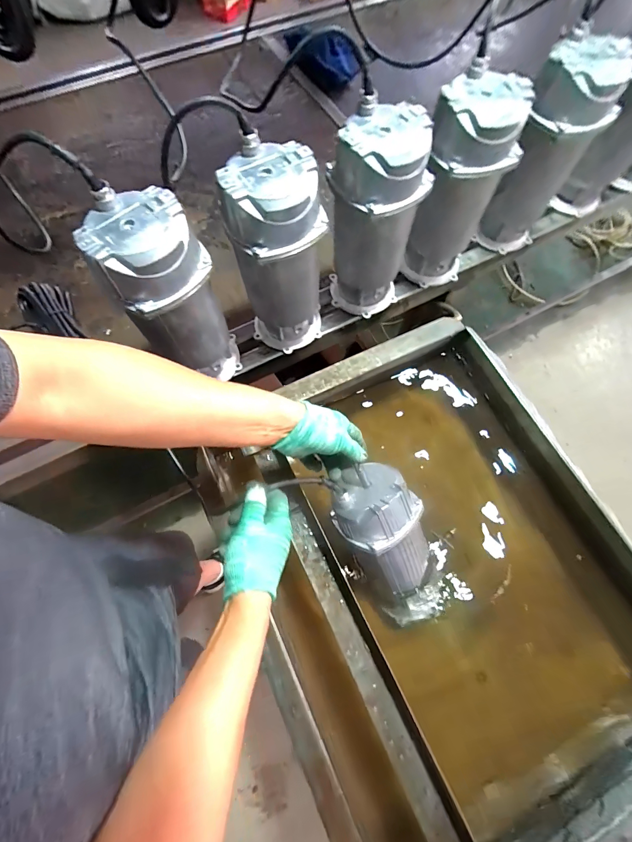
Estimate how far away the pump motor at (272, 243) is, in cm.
55.0
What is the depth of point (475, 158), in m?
0.536
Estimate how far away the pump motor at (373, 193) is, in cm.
57.8
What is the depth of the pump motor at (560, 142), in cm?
62.1
